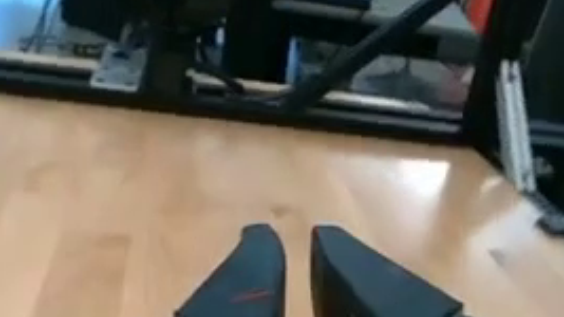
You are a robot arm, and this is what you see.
The range from the camera to pixel [307, 267] is 0.489 m.
Seen from the camera, pixel [457, 53] lies at a depth of 1.225 m.
The distance between the lens and pixel [159, 34] is 0.718 m.
In camera coordinates, pixel [556, 34] has a depth of 2.025 m.
Out of pixel [85, 216] and pixel [254, 315], the one further from the camera is pixel [85, 216].
The estimated depth of pixel [121, 121] from the camera is 0.706 m.
